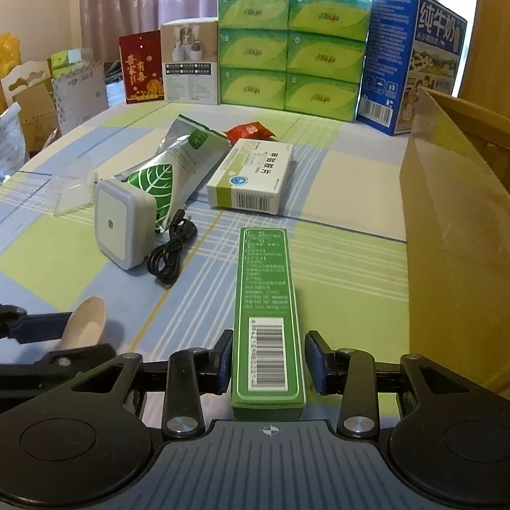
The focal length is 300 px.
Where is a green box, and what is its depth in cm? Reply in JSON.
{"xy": [267, 387], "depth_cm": 10.2}
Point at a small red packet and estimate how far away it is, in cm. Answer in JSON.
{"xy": [249, 131], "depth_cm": 40.0}
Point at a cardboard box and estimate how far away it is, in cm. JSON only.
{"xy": [189, 42], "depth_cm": 45.0}
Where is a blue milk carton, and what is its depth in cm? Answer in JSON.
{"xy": [415, 42], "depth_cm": 34.5}
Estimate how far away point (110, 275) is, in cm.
22.9
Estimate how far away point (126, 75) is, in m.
0.510
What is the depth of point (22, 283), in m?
0.213
